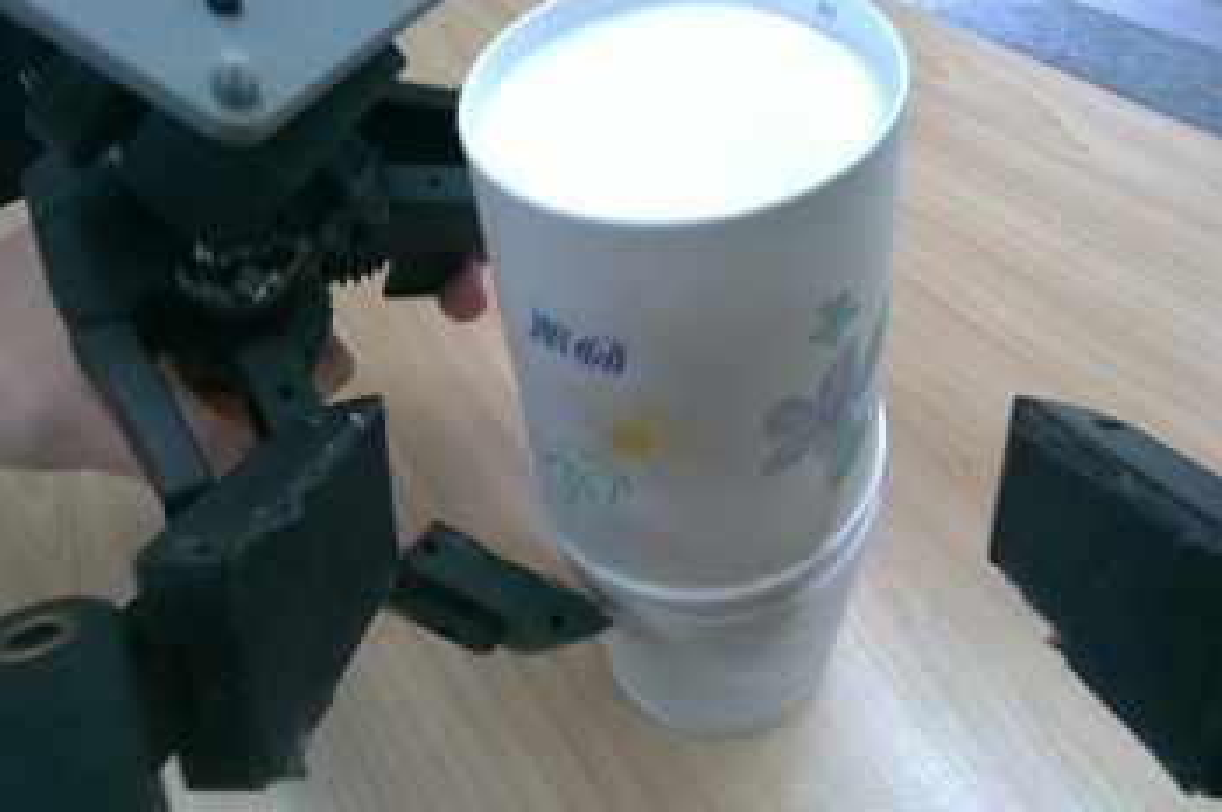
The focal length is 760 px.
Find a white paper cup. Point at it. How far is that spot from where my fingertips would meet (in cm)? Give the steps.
Where the fingertips would meet: pixel (685, 449), depth ≈ 11.2 cm
White paper cup: pixel (684, 99), depth ≈ 9.7 cm
Forward = object depth − fingertip depth = 9.7 − 11.2 = -1.5 cm
Right of the fingertips ≈ -0.1 cm
Down from the fingertips ≈ -4.6 cm
Total distance = √(forward² + right² + down²) = √((-1.5)² + (-0.1)² + (-4.6)²) = 4.8 cm
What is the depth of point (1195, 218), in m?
0.310
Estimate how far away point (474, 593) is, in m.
0.141
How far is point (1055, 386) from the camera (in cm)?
27.5
